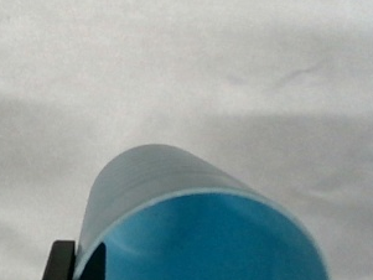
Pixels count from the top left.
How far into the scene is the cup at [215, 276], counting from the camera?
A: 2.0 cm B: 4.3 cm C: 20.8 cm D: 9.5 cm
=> C
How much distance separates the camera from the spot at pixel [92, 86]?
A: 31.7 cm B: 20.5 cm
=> A
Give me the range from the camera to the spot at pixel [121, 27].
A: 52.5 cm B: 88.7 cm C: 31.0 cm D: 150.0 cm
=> C
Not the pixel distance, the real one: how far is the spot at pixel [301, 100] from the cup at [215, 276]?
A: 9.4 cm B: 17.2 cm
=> B
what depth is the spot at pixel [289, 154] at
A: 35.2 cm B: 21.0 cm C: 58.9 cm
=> A
